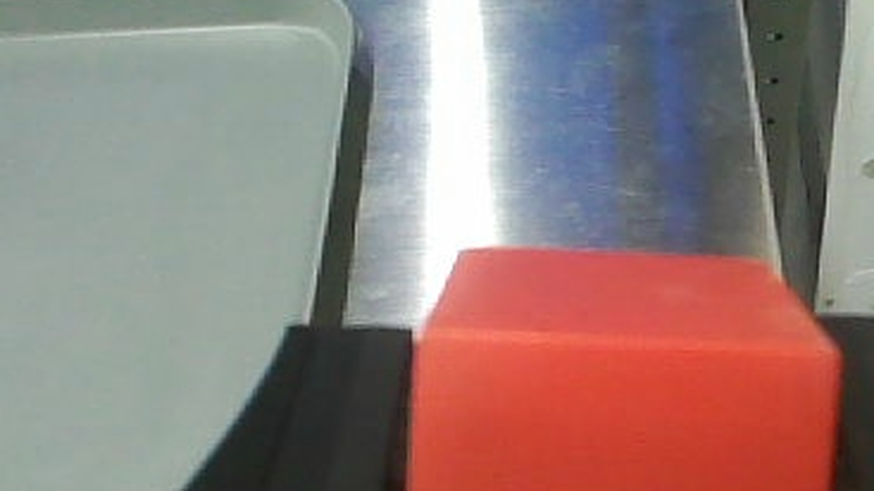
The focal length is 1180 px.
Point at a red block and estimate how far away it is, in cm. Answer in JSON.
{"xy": [625, 408], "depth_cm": 8.5}
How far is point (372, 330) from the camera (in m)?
0.109
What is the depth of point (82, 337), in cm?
34.4
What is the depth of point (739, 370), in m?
0.085
